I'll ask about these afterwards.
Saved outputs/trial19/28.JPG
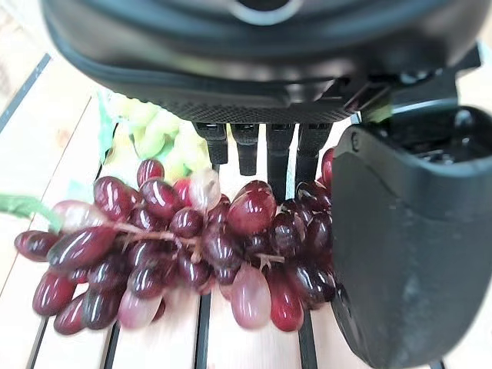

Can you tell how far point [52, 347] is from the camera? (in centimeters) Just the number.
16.7

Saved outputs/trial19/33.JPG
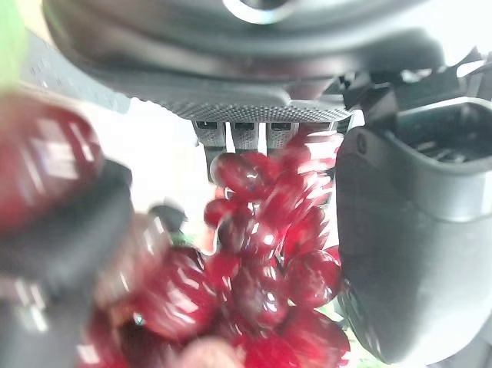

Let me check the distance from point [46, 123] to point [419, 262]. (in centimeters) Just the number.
10.8

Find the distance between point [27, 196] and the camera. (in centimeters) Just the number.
6.1

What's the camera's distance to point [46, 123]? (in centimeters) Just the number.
7.0

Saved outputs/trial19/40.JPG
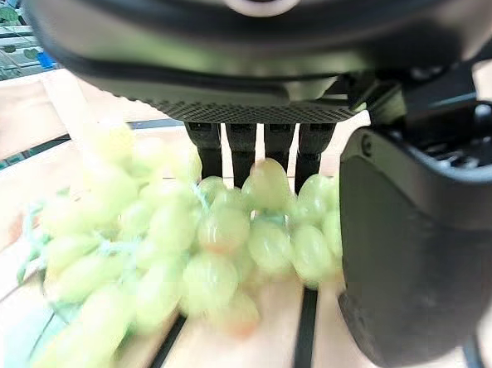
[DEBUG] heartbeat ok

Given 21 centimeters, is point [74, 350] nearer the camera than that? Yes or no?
Yes

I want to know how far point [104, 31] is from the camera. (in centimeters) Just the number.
4.9

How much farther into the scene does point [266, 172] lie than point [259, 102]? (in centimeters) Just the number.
5.7

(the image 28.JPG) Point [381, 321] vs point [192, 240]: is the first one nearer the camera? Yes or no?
Yes

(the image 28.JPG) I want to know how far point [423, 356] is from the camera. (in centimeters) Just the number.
6.1

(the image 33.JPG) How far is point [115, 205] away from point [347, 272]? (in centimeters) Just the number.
7.6

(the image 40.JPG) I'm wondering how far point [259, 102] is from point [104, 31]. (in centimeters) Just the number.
3.4

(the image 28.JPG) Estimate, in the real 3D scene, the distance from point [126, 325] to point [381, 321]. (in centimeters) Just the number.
12.6

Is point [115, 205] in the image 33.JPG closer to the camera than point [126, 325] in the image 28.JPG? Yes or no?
Yes

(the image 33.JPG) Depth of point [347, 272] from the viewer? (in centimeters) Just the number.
7.4

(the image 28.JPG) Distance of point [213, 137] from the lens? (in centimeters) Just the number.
11.7

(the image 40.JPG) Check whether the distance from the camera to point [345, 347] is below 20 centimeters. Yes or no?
Yes

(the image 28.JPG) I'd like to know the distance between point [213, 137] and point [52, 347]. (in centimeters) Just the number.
19.6

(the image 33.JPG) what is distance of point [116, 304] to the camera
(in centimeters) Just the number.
6.8

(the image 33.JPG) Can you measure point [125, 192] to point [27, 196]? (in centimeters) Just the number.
2.5

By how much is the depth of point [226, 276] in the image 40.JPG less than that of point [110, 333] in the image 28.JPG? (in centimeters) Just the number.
6.5

